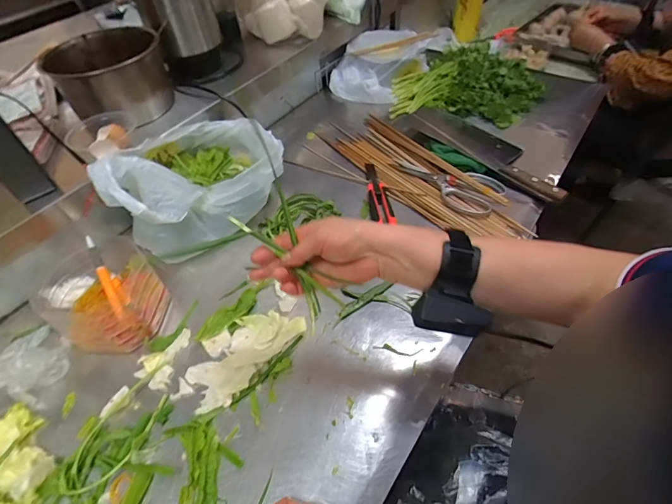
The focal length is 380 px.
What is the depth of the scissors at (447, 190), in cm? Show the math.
Opposite edges: (394, 160), (489, 215)
True span across the line of sight ≈ 20.9 cm
Span in the image = √((489 - 394)² + (215 - 160)²) = 110 px
Depth = focal length · true span / span in the image = 380 · 20.9 / 110 = 72.2 cm
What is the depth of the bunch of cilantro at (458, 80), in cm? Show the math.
Opposite edges: (394, 79), (544, 91)
True span across the line of sight ≈ 36.9 cm
Span in the image = √((544 - 394)² + (91 - 79)²) = 150 px
Depth = focal length · true span / span in the image = 380 · 36.9 / 150 = 93.5 cm
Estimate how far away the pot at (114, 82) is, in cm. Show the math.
Opposite edges: (38, 67), (167, 67)
True span across the line of sight ≈ 23.6 cm
Span in the image = 167 - 38 = 129 px
Depth = focal length · true span / span in the image = 380 · 23.6 / 129 = 69.5 cm
